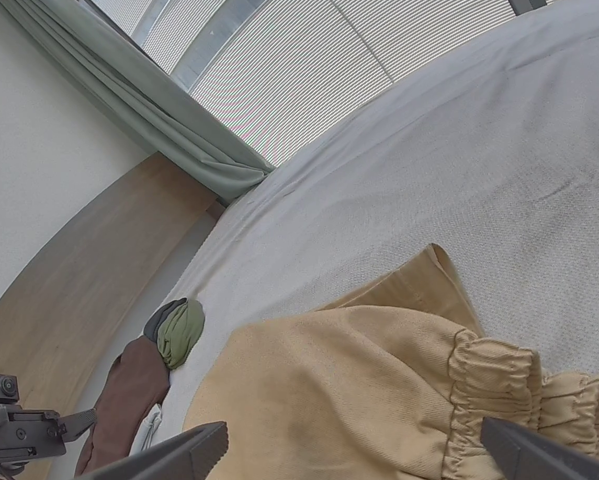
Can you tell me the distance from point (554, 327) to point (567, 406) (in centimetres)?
3.5

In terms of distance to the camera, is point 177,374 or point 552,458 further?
point 177,374

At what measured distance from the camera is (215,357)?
1.000 feet

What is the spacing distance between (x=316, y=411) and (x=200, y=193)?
1404 mm

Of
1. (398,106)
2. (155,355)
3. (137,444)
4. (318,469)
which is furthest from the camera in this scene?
(398,106)

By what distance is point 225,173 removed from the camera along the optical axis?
127.7 cm

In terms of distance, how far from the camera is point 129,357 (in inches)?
18.60

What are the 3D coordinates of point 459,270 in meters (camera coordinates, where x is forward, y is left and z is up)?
(0.133, -0.088, -0.014)

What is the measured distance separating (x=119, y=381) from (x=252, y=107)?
1.142 m

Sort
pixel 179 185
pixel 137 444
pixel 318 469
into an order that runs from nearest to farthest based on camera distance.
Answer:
1. pixel 318 469
2. pixel 137 444
3. pixel 179 185

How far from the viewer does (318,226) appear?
0.338 meters

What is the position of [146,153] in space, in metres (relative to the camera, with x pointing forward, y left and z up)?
(1.314, 0.777, 0.450)

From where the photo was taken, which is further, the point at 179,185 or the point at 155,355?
the point at 179,185

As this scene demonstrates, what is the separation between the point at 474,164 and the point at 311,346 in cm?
18.9

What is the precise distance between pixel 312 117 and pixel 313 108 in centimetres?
4.0

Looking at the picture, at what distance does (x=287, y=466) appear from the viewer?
100 mm

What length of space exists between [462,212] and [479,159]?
0.224ft

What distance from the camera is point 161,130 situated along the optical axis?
3.891 ft

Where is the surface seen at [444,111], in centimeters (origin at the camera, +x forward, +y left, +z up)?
(32.9, -18.9, 18.4)

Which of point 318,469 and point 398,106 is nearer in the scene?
point 318,469

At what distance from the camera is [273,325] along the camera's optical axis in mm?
183

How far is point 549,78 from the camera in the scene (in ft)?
0.670

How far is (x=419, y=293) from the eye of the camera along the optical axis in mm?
131
